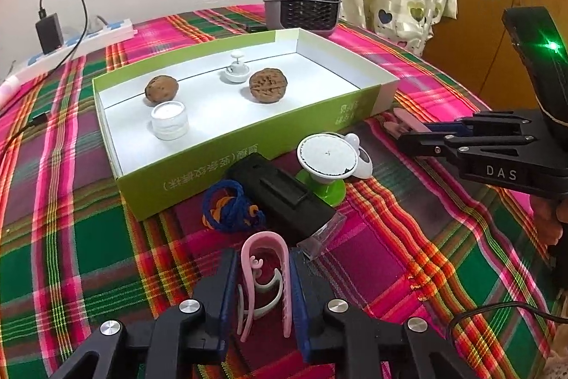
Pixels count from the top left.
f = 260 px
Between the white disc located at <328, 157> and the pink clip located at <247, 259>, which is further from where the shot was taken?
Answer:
The white disc.
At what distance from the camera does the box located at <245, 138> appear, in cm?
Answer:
14.3 cm.
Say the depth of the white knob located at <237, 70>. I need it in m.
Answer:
0.226 m.
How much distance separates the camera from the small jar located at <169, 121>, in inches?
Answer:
6.8 in.
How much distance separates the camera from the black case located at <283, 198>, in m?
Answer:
0.132 m.
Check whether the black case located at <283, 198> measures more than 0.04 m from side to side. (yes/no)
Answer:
No.
